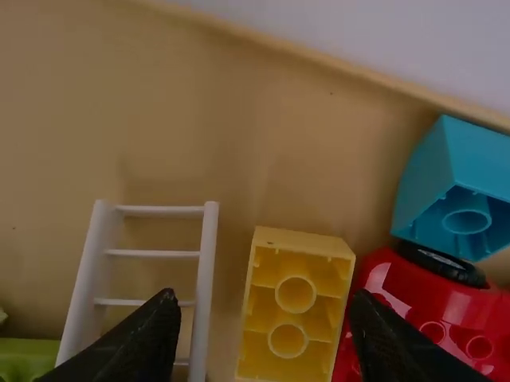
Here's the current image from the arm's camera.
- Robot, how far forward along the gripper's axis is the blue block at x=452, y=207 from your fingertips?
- Around 1.3 cm to go.
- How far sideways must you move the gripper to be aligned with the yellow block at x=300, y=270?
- From here, 1.1 cm to the right.
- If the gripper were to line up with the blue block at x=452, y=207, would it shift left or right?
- That's right.
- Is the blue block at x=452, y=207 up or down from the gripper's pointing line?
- The gripper should go up.
